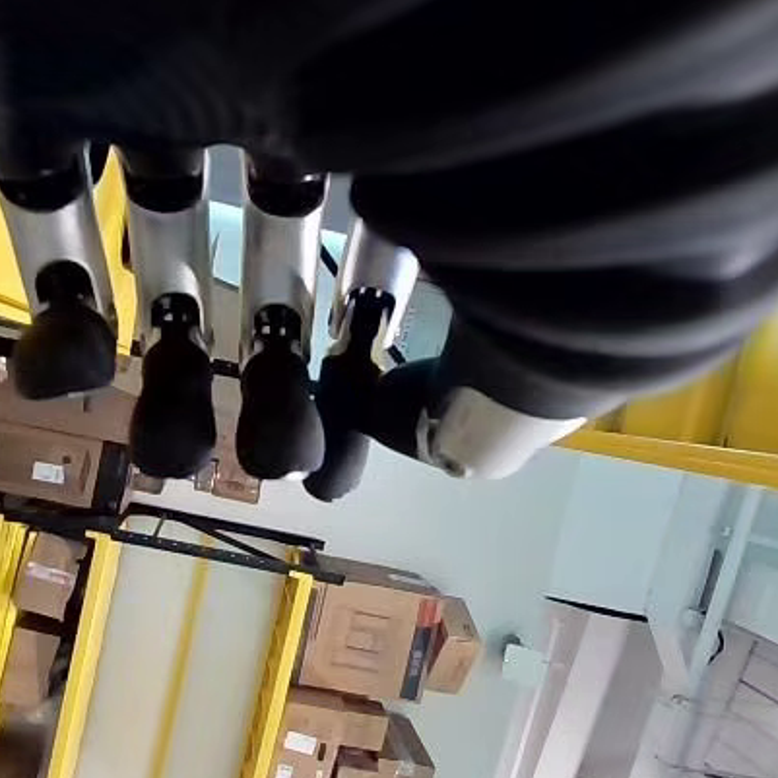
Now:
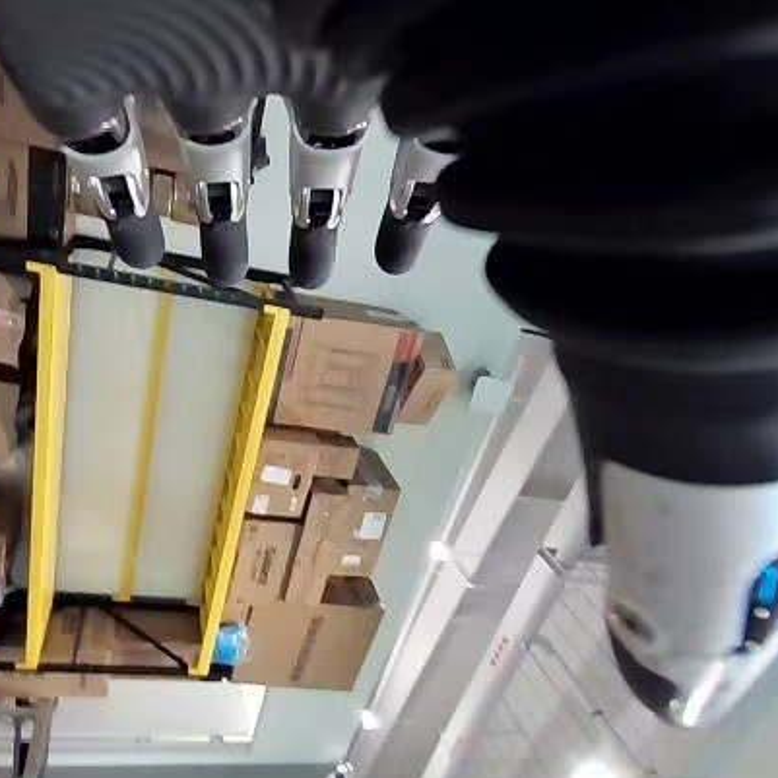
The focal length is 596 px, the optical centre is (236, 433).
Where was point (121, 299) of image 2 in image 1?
[162, 563]
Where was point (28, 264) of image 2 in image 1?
[87, 532]
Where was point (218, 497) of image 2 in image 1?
[239, 762]
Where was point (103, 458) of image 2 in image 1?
[128, 712]
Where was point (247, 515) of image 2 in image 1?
out of view
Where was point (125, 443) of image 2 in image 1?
[151, 696]
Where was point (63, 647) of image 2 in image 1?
out of view
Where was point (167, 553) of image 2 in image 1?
out of view
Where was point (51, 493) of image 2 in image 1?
[72, 749]
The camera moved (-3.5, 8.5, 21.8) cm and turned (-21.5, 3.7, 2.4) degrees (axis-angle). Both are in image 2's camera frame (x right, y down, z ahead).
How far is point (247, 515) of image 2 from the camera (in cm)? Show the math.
Same point in image 1: out of view, so can't triangulate
Estimated depth ≈ 222.7 cm
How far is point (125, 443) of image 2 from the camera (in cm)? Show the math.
Same point in image 1: (151, 696)
Lens distortion: small
Without the rotation = (151, 696) rotated by (21.5, -3.7, -2.4) degrees = (126, 462)
Shift in y = 462 - 443 = 19 px
Pixels from centre = 462 - 433 = 29 px
Depth = (focal length × move down - pixels from centre × move ahead) / shift = (596 × 8.5 - 29 × 21.8) / 19 = (5066 - 632.2) / 19 = 4433.8 / 19 = 233.4 cm
